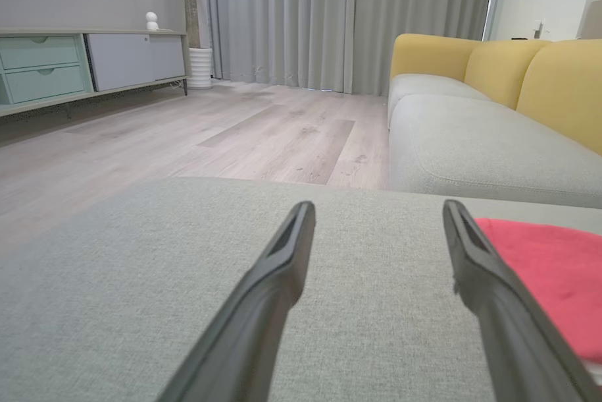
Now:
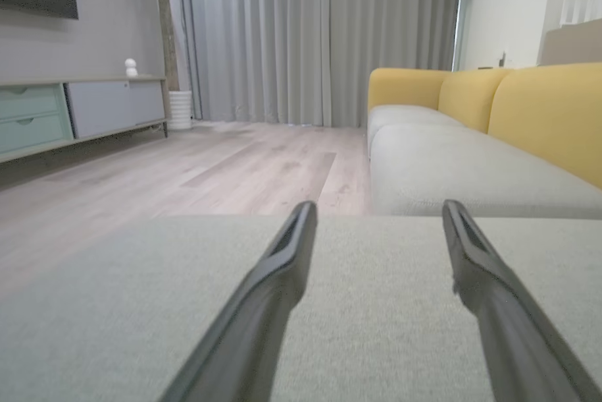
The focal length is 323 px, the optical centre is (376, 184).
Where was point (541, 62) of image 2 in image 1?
[582, 35]
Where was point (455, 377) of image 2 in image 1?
[479, 393]
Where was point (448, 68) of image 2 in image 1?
[478, 37]
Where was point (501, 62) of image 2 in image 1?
[536, 34]
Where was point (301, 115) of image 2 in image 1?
[322, 80]
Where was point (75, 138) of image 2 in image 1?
[96, 90]
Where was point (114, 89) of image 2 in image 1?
[134, 42]
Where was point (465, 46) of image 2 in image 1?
[498, 14]
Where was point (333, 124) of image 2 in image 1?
[354, 91]
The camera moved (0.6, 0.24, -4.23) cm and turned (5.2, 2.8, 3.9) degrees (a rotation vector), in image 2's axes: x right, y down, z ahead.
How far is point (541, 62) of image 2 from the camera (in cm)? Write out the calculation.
Match in image 1: (582, 35)
Lens distortion: small
Without the rotation = (582, 35) rotated by (-5.2, -2.8, -3.9) degrees = (544, 61)
Parallax in x = 544 − 541 = 3 px, too small to triangulate
Depth ≈ 180.5 cm
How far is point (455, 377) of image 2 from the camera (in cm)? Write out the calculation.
Match in image 1: (479, 393)
Lens distortion: small
Without the rotation = (479, 393) rotated by (-5.2, -2.8, -3.9) degrees = (484, 426)
Parallax in y = 426 − 377 = 49 px
Pixels from centre = 426 − 184 = 242 px
Depth = (focal length × move down − pixels from centre × move ahead) ÷ parallax = (323 × 0.24 − 242 × (-4.23)) ÷ 49 = (77.52 − (-1023.66)) ÷ 49 = 1101.18 ÷ 49 = 22.5 cm
